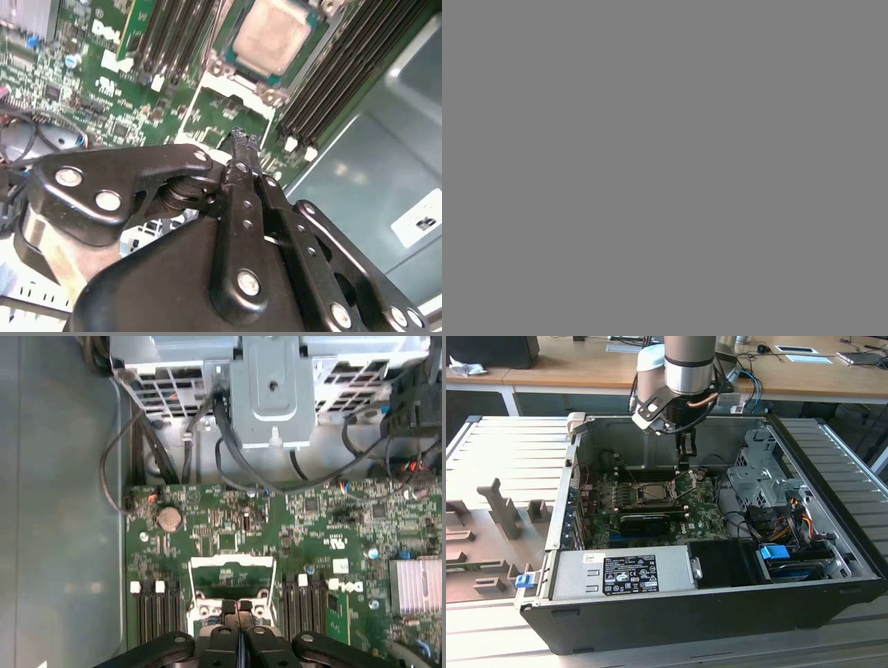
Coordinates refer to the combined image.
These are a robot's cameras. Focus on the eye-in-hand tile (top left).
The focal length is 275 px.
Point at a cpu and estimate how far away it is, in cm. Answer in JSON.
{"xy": [271, 35], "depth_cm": 18.4}
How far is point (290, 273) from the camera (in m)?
0.080
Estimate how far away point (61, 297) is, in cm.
23.6
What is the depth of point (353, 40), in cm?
19.2
